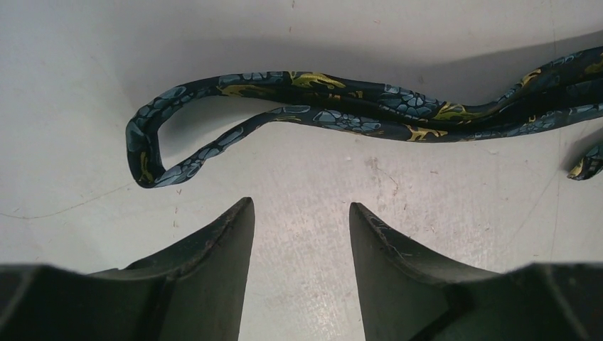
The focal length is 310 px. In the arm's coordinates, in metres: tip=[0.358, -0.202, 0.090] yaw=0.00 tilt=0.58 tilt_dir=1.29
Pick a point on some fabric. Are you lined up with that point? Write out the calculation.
Fabric: pixel (553, 99)
Spot straight below the gripper: (280, 160)
Offset right in the image ≈ 0.214 m
Offset up in the image ≈ 0.041 m
Image right, in the arm's axes = (cos(yaw), sin(yaw)) = (cos(0.00), sin(0.00)) = (1.000, 0.000)
Image up, in the arm's axes = (-sin(yaw), cos(yaw)) = (0.000, 1.000)
Move = offset right · image right + offset up · image up = 0.214 · (1.000, 0.000) + 0.041 · (0.000, 1.000) = (0.214, 0.041) m
Target = tip + move = (0.358, -0.202) + (0.214, 0.041) = (0.572, -0.161) m
Length of the move = √(0.214² + 0.041²) = 0.218 m
Lined up (within 0.02 m)? 0.218 ≥ 0.02, so no
